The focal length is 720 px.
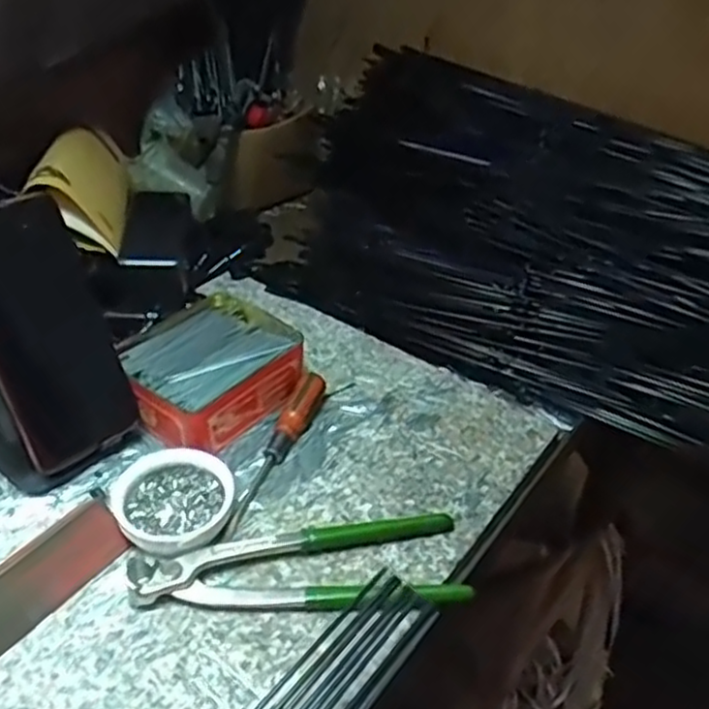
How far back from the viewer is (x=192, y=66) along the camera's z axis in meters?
0.771

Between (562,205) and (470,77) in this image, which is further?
(470,77)

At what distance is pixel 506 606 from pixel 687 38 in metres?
0.682

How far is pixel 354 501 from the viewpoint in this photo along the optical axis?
49.0cm

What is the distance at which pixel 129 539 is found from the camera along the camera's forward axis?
1.437 feet

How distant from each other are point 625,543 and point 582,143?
0.852 metres

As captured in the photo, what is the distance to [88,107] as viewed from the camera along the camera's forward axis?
29.52 inches

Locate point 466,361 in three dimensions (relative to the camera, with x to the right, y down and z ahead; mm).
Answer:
(98, 6, 626)

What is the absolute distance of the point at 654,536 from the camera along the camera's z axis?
4.170 feet

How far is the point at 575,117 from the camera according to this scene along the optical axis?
71.9cm

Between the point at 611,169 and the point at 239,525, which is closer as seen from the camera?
the point at 239,525

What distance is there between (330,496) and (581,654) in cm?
61.3

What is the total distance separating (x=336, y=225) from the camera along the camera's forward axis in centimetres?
74.7

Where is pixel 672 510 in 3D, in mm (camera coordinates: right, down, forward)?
(548, 269, 1234)

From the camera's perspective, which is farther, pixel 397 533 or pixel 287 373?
pixel 287 373

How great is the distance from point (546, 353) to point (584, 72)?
1.509ft

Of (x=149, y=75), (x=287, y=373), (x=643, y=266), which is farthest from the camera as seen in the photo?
(x=149, y=75)

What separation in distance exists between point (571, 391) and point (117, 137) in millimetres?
547

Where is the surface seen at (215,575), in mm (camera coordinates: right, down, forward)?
(-84, 134, 432)

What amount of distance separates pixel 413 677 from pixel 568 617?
21.7 cm

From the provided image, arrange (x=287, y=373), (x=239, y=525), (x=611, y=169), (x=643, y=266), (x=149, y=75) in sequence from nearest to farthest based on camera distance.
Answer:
1. (x=239, y=525)
2. (x=287, y=373)
3. (x=643, y=266)
4. (x=611, y=169)
5. (x=149, y=75)

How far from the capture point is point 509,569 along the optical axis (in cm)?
91.5

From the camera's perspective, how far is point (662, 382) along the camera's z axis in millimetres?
581
